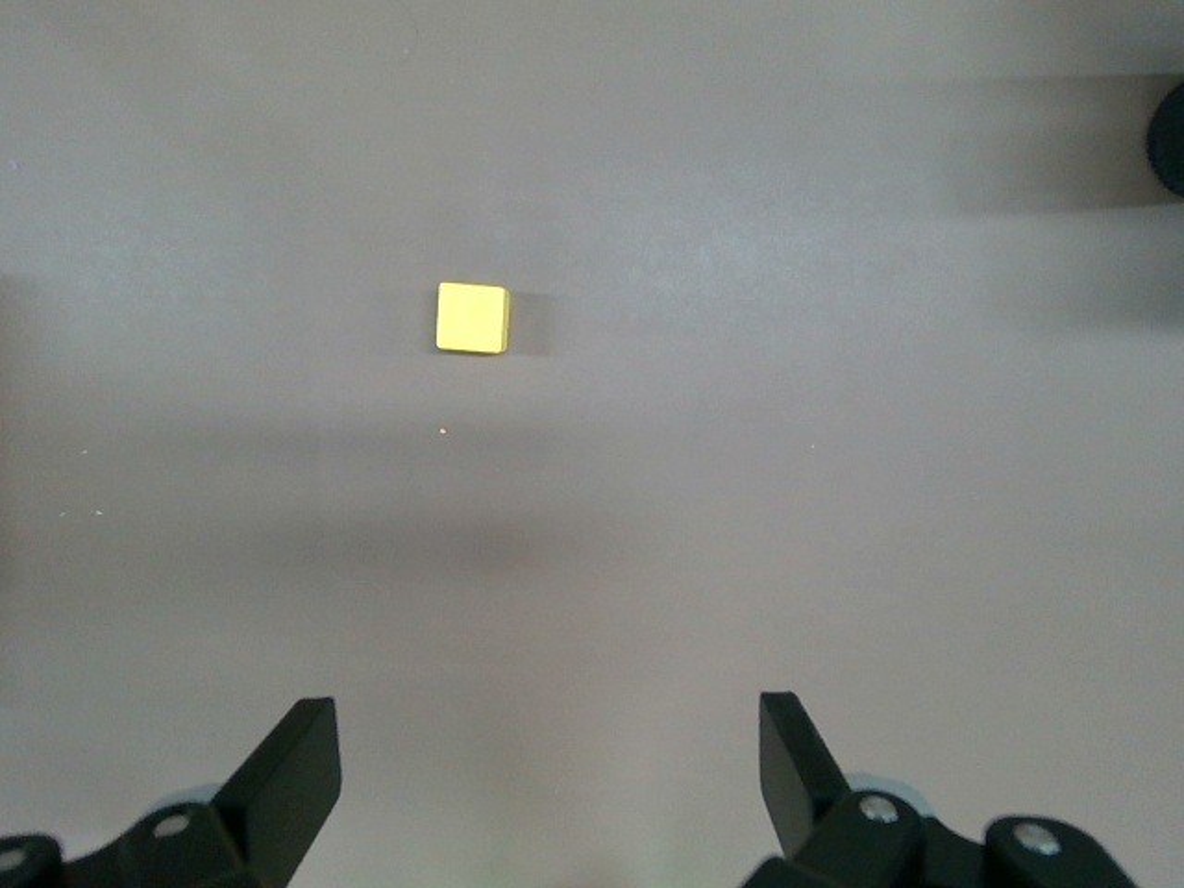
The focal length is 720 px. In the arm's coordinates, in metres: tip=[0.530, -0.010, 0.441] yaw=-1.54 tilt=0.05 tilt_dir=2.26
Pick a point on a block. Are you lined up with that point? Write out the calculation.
Block: at (474, 309)
Going straight down, the gripper lands at: (600, 439)
Offset right in the picture ≈ -0.092 m
Offset up in the picture ≈ 0.108 m
Picture right, in the arm's axes = (cos(yaw), sin(yaw)) = (cos(-1.54), sin(-1.54)) = (0.031, -1.000)
Picture up, in the arm's axes = (-sin(yaw), cos(yaw)) = (1.000, 0.031)
Move = offset right × picture right + offset up × picture up = -0.092 × (0.031, -1.000) + 0.108 × (1.000, 0.031) = (0.105, 0.095) m
Target = tip + move = (0.530, -0.010) + (0.105, 0.095) = (0.635, 0.085) m
Length of the move = √(0.105² + 0.095²) = 0.142 m
Lined up (within 0.02 m)? 0.142 ≥ 0.02, so no
